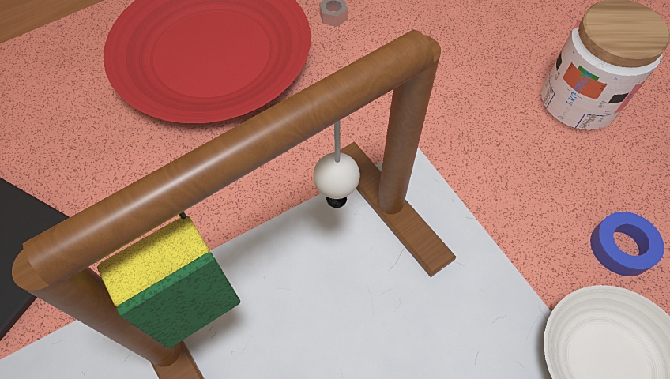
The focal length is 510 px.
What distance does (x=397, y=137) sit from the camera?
381 millimetres

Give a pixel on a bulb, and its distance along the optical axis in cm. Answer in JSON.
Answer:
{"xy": [336, 178], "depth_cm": 35.8}

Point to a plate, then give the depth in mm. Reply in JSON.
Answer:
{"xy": [205, 56], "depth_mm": 604}

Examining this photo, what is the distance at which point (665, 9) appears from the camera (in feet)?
2.110

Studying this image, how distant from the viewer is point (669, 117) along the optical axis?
1.840 ft

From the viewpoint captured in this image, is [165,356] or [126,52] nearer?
[165,356]

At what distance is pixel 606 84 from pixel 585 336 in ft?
0.777

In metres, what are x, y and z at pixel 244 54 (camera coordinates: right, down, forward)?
(-0.108, -0.161, 0.605)

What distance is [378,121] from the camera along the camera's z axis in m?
0.561

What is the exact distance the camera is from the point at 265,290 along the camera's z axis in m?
0.468

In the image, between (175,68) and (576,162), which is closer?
(576,162)

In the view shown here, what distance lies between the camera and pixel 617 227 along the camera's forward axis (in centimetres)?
47.7

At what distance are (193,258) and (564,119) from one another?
43.4cm

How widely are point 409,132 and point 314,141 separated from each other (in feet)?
0.632

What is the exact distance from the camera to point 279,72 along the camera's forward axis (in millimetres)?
580

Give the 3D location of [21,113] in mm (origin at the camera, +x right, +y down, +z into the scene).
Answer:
(-352, -86, 570)

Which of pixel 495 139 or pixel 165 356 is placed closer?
pixel 165 356

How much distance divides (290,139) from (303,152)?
0.861 ft

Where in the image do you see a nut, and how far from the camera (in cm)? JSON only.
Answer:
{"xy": [333, 16], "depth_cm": 61.8}

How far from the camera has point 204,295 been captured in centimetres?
31.2
